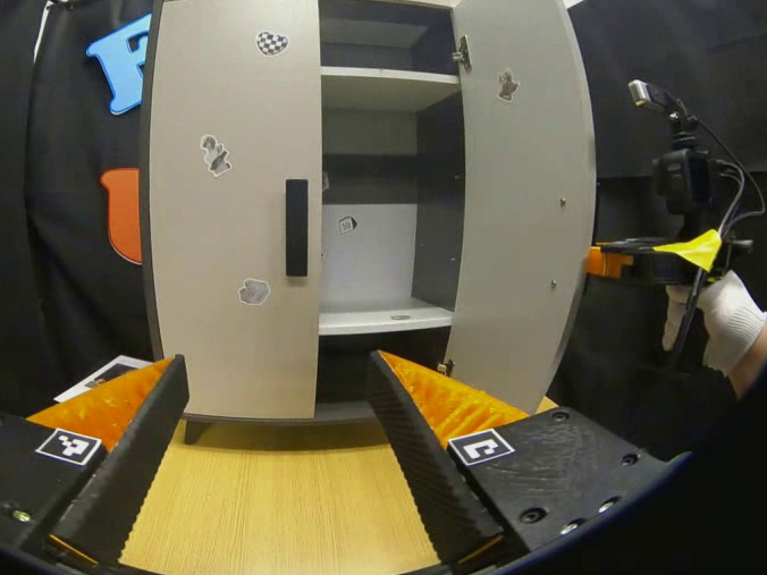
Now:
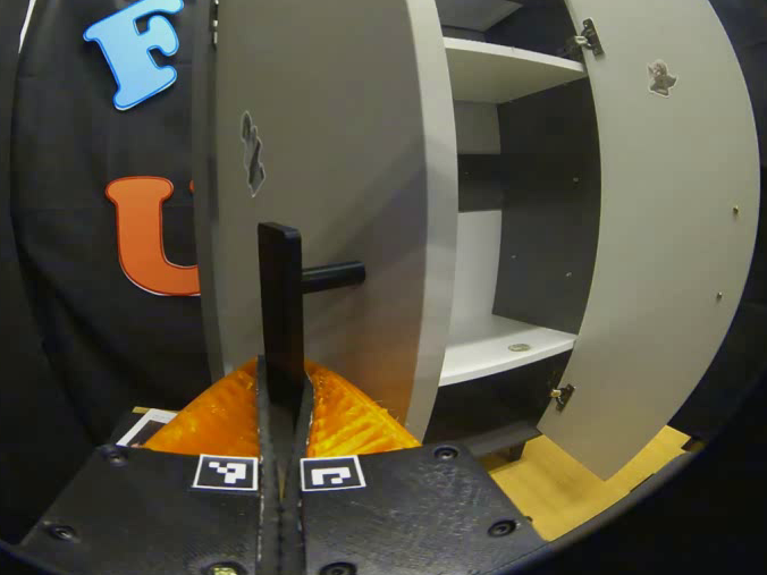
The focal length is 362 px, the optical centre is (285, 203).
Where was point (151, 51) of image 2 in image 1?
[139, 67]
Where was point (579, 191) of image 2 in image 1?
[446, 185]
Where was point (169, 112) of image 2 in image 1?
hidden
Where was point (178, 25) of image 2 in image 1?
hidden
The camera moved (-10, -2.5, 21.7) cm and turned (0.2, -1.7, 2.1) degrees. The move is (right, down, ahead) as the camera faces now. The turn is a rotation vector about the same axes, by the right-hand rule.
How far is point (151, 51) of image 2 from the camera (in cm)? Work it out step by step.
In image 1: (139, 67)
Lens distortion: too large to triangulate
Depth ≈ 74.5 cm
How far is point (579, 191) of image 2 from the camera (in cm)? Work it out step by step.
In image 1: (446, 185)
Lens distortion: too large to triangulate
Depth ≈ 38.1 cm
